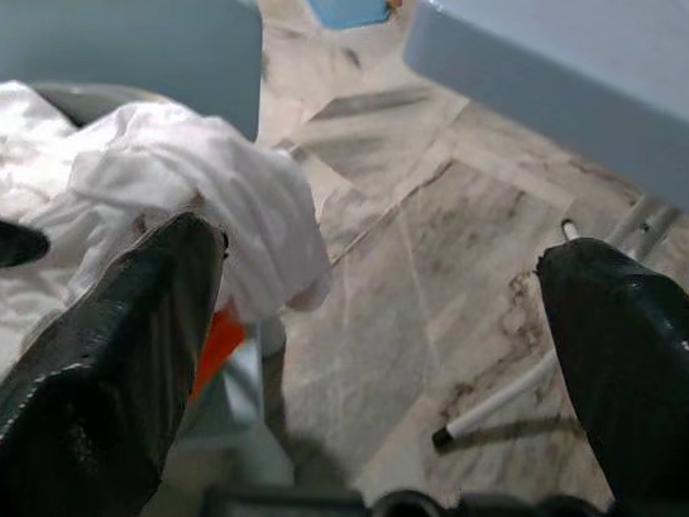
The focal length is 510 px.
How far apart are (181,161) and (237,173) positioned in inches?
1.59

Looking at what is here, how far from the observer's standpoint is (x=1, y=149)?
16.03 inches

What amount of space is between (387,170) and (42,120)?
84.5 cm

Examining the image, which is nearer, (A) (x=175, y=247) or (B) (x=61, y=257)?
(A) (x=175, y=247)

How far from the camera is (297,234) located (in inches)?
15.46

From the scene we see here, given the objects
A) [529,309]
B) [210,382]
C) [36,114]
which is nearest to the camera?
[36,114]

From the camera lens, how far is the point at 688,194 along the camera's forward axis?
23.1 centimetres

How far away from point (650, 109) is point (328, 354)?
0.769 metres

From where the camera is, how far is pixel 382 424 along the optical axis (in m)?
0.866

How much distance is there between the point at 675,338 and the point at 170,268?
6.8cm

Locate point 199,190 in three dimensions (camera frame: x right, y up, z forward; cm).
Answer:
(-9.7, 4.5, 33.8)

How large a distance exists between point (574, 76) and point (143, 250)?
8.84 inches

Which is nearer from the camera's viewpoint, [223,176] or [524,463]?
[223,176]

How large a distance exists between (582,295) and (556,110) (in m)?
0.193

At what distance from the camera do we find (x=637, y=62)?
227 mm

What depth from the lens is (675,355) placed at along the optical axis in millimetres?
64

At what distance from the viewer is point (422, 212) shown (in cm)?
113.6

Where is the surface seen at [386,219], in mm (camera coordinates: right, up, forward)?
(89, 85, 1120)

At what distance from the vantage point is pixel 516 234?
1.109 meters

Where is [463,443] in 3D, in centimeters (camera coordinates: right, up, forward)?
(19.4, -30.3, 85.1)

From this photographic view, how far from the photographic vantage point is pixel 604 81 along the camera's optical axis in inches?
8.94

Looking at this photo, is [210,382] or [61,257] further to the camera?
[210,382]

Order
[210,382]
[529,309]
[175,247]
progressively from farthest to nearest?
1. [529,309]
2. [210,382]
3. [175,247]
